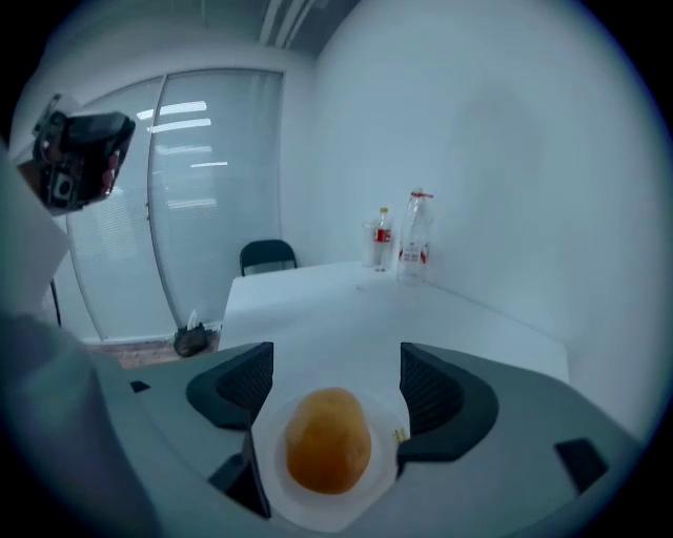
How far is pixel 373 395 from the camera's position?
173mm

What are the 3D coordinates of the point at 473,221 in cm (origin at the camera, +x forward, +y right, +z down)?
(35.5, 38.6, -12.8)

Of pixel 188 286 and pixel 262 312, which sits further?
pixel 188 286

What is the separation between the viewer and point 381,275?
60.1 centimetres

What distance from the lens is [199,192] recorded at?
0.98 metres

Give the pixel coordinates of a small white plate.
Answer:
(274, 422)

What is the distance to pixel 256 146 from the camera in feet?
3.53

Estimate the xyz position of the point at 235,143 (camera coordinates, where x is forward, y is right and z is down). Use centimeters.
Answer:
(98.8, -84.0, -102.6)

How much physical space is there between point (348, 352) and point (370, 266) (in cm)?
49.2

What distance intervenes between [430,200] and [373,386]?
1.746 feet

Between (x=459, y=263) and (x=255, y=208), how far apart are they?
1.44 m

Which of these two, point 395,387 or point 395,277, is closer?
point 395,387

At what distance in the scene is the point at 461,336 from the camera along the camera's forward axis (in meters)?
0.26

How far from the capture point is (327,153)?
3.238 feet

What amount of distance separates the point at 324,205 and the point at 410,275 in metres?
0.82

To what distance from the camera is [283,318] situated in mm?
336

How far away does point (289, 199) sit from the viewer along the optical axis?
4.358ft

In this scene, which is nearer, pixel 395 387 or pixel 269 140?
pixel 395 387
